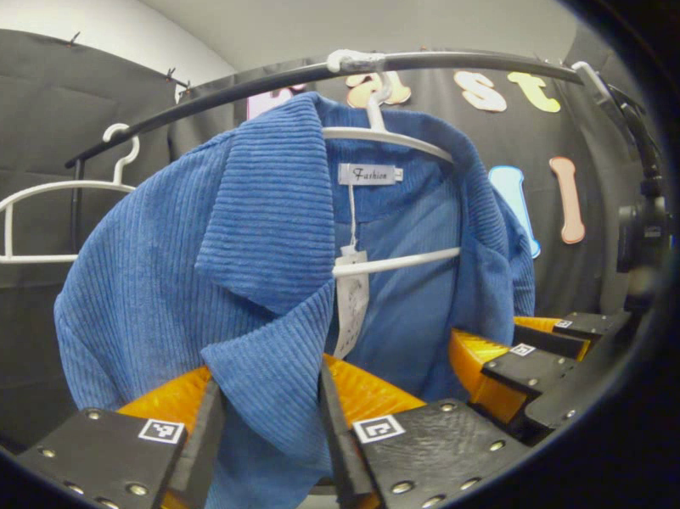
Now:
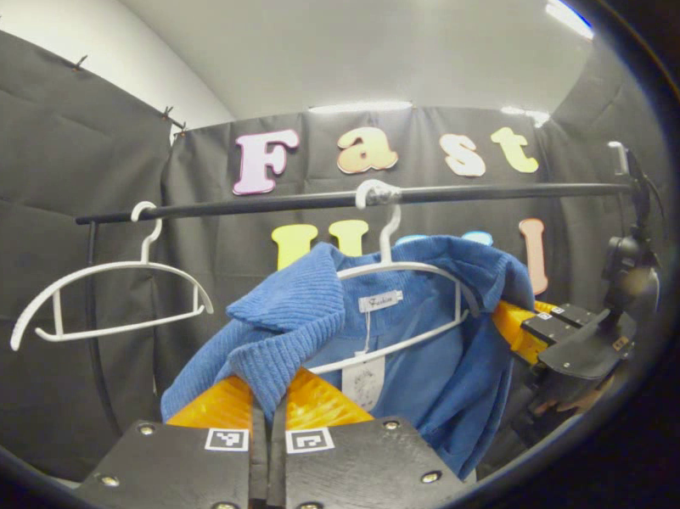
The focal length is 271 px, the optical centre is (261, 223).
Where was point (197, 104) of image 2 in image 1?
[202, 66]
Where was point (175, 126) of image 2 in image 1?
[179, 86]
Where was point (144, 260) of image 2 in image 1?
[117, 182]
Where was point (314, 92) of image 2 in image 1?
[320, 43]
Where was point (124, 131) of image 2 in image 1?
[125, 93]
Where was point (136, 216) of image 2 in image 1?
[108, 137]
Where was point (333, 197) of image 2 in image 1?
[299, 70]
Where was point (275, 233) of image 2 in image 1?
hidden
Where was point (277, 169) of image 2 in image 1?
hidden
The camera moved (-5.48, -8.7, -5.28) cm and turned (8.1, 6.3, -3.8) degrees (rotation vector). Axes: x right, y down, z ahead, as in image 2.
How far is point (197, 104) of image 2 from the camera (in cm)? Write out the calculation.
Same point in image 1: (202, 66)
Lens distortion: too large to triangulate
Depth by eye ≈ 196.5 cm
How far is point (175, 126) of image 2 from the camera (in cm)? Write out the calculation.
Same point in image 1: (179, 86)
Lens distortion: too large to triangulate
Depth by eye ≈ 133.4 cm
